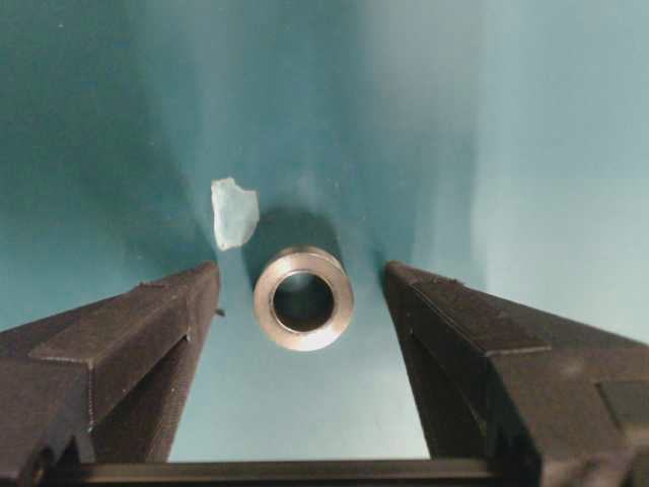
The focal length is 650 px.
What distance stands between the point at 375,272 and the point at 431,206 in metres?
0.021

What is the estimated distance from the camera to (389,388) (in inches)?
6.51

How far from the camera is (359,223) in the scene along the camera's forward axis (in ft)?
0.510

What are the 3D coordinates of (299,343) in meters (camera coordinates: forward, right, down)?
(0.156, -0.003, 0.025)

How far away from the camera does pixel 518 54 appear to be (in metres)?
0.148

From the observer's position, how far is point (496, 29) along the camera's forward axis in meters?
0.147

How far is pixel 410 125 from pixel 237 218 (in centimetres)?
4.6

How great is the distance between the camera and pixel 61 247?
0.153m

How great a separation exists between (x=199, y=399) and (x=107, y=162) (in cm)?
6.3

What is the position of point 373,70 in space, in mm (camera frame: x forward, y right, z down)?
(147, 14, -38)

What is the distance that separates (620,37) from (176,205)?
4.34 inches

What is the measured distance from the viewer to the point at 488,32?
0.147 m

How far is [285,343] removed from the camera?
0.156 meters

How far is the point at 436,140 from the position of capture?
0.151 meters

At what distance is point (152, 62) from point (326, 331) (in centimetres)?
7.4

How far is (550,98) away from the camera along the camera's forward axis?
5.91 inches

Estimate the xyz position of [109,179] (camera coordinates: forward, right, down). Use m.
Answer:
(0.151, -0.048, -0.014)

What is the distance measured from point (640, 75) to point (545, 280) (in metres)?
0.053
